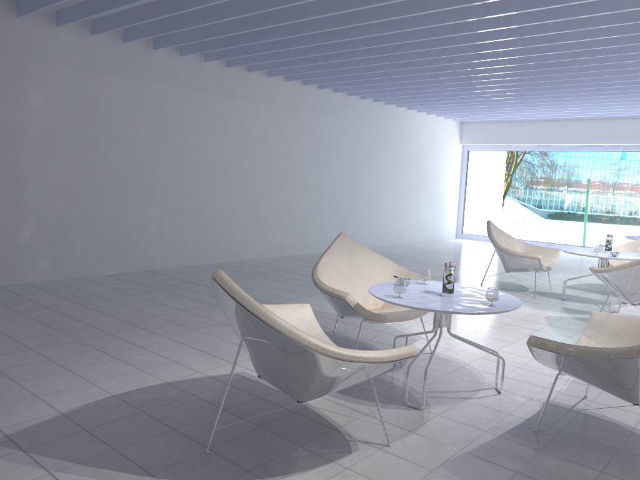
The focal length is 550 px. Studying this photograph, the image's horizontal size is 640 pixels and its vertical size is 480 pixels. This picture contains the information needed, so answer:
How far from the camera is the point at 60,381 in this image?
2939 millimetres

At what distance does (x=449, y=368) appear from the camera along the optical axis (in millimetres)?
3455

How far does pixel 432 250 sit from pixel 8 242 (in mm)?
6598

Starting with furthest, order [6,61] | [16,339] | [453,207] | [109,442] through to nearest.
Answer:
[453,207]
[6,61]
[16,339]
[109,442]

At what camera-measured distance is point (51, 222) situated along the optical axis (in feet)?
17.9

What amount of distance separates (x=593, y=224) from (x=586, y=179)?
0.97 metres

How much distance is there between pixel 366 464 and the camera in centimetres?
223

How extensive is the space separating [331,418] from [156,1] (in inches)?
154

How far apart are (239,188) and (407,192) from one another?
4098 millimetres

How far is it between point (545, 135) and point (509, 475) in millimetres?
9536

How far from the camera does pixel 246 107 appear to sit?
719 centimetres

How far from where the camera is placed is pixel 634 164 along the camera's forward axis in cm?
1118

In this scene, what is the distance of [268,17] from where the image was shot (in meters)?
4.90

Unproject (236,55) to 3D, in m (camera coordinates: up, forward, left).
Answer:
(2.08, 6.24, 0.94)

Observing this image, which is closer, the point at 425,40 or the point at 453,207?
the point at 425,40

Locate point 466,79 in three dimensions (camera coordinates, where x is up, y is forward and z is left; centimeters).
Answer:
(204, 706, -187)

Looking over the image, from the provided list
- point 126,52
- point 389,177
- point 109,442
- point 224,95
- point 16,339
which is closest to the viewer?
point 109,442

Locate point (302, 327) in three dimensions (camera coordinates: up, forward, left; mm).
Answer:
(-449, 2832, 88)

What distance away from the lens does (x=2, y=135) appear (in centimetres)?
505

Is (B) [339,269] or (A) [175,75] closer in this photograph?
(B) [339,269]

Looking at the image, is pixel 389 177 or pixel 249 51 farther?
pixel 389 177

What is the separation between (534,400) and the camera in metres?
3.00

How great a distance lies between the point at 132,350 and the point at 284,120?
490 centimetres
